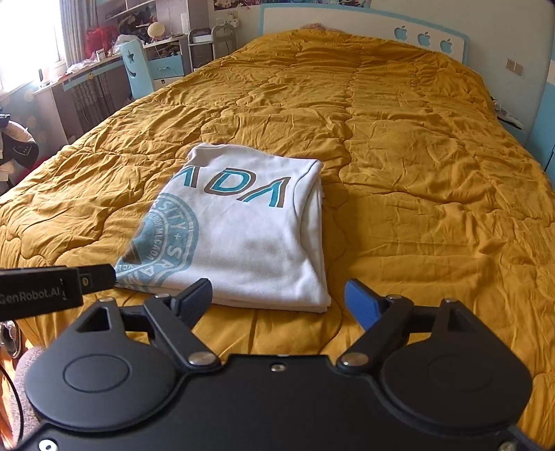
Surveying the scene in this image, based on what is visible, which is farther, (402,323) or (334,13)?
(334,13)

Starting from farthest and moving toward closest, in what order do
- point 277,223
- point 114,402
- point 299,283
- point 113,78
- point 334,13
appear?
point 113,78
point 334,13
point 277,223
point 299,283
point 114,402

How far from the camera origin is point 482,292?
24.1cm

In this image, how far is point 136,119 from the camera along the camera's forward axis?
2.173 ft

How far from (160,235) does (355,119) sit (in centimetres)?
56.0

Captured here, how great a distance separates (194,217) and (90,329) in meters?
0.271

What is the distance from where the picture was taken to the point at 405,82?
109.8cm

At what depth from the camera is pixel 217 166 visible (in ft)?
1.457

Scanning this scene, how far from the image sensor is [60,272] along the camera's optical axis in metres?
0.104

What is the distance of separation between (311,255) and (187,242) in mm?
142

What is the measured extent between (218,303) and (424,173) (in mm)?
443

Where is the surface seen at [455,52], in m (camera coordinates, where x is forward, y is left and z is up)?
(1.184, -1.235, 1.192)

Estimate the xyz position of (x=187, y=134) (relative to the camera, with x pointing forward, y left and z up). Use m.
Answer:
(0.560, 0.218, 0.210)

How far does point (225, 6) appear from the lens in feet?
4.999

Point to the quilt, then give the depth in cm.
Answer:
[416,173], 45.0 cm

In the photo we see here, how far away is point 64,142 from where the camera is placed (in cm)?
144.8

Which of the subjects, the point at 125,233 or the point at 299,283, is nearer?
the point at 299,283

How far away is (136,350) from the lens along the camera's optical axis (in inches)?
2.04
